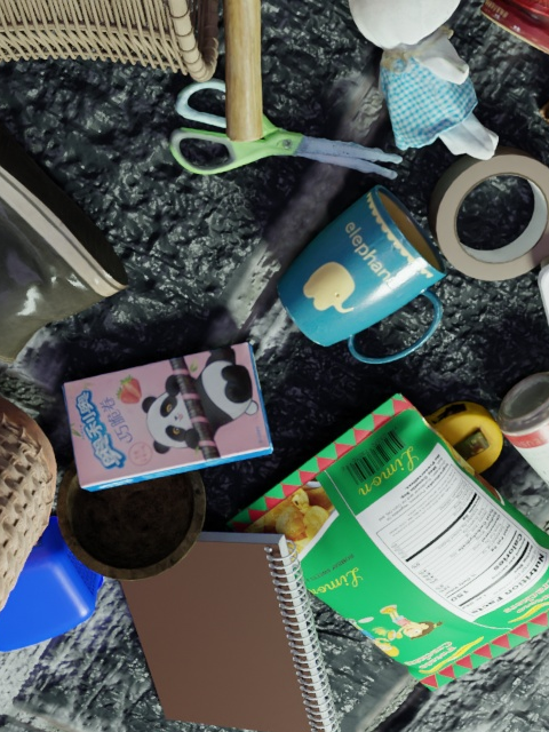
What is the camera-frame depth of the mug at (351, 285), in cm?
76.9
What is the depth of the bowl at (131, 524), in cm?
86.4
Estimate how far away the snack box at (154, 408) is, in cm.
82.8
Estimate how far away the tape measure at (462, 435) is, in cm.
85.8
